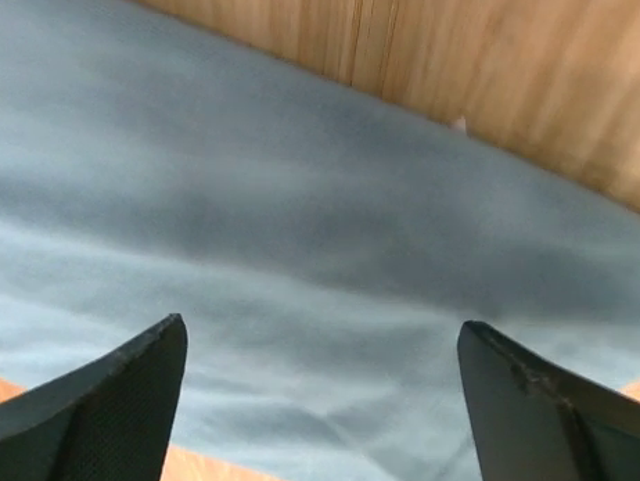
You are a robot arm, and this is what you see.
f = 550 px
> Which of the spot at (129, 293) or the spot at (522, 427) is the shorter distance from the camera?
the spot at (522, 427)
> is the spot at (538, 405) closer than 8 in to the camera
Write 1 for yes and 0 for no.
1
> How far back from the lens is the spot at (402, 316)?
approximately 6.4 in
